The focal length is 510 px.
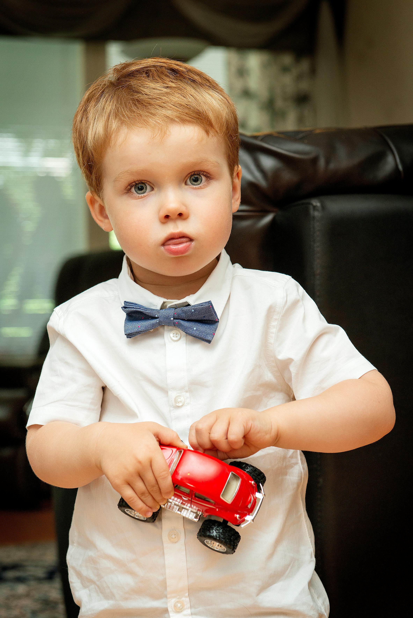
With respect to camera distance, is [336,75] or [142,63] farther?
[336,75]

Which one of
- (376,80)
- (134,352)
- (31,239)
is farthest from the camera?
(31,239)

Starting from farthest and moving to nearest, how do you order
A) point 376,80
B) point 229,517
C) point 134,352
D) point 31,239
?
point 31,239, point 376,80, point 134,352, point 229,517

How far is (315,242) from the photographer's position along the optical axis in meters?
0.79

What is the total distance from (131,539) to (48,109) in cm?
315

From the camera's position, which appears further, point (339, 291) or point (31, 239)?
point (31, 239)

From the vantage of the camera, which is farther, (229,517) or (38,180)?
(38,180)

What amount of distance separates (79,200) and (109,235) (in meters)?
0.33

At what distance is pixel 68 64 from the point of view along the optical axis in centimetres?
333

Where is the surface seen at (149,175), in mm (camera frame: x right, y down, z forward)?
(-69, -163, 628)

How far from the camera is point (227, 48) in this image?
355 centimetres

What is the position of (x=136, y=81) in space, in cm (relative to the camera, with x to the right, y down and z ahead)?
(-9, -30, 68)

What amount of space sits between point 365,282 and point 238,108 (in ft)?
10.2

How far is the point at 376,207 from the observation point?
0.80 meters

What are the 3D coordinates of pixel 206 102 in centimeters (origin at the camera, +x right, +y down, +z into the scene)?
(0, -27, 66)

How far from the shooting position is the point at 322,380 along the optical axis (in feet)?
2.15

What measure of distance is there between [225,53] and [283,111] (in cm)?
56

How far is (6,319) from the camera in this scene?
3.05 meters

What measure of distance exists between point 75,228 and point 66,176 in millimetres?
322

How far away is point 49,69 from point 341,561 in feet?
11.0

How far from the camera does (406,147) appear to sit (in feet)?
2.95

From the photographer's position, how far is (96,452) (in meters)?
0.59

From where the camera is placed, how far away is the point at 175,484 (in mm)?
547
